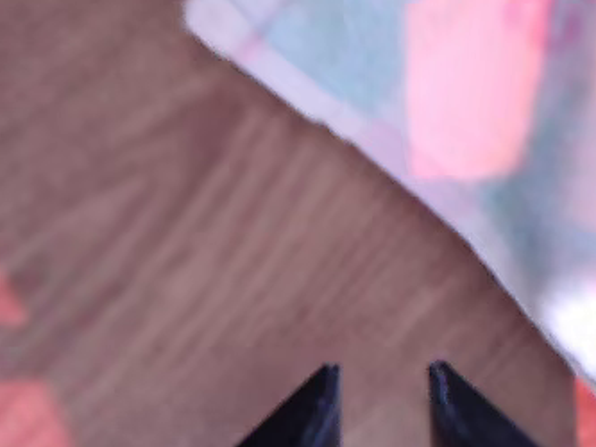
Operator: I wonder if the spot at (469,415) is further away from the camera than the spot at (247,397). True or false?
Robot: false
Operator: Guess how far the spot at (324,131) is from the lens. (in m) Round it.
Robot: 0.16 m
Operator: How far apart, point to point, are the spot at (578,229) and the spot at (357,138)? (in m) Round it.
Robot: 0.05 m
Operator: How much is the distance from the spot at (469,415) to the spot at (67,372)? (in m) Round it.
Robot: 0.09 m
